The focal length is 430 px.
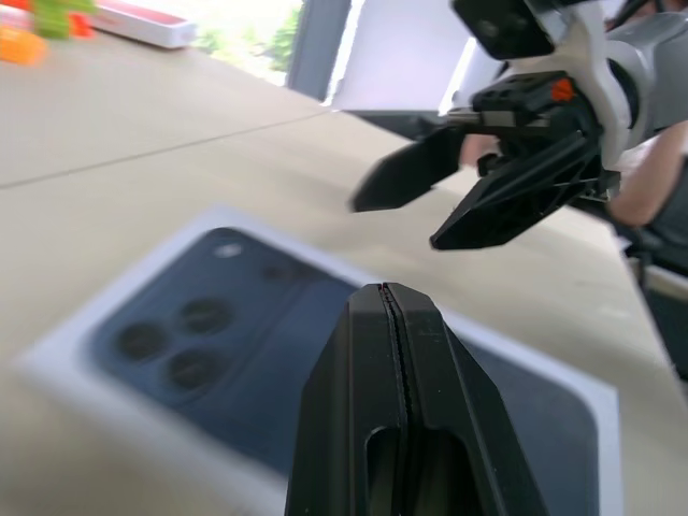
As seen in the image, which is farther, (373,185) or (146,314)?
(373,185)

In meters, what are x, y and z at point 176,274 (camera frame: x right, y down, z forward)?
(-0.072, 0.006, 0.183)

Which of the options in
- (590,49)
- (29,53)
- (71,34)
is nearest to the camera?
(590,49)

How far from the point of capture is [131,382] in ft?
0.458

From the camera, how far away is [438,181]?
0.241 metres

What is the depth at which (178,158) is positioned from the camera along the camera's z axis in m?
0.301

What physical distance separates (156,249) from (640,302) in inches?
14.71

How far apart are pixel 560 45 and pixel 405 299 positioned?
16.2 centimetres

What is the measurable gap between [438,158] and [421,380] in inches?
7.51

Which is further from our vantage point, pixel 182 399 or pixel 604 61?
pixel 604 61

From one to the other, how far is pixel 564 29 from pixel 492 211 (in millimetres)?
85

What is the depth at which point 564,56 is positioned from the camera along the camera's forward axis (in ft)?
0.607

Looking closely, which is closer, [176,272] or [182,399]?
[182,399]

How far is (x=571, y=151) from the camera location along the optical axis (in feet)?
0.578

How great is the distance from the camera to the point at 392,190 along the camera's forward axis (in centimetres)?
22.7

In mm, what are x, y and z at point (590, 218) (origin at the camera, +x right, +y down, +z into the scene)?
(316, -54, 539)

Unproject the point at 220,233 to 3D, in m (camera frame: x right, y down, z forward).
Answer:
(-0.063, -0.014, 0.219)

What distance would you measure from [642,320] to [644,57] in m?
0.214

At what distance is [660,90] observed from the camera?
0.198 m

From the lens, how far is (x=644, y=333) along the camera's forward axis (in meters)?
0.308

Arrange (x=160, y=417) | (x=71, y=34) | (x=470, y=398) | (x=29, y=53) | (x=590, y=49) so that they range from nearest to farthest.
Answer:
1. (x=470, y=398)
2. (x=160, y=417)
3. (x=590, y=49)
4. (x=29, y=53)
5. (x=71, y=34)

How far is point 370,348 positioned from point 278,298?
0.406 ft

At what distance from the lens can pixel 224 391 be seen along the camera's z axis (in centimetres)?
14.3
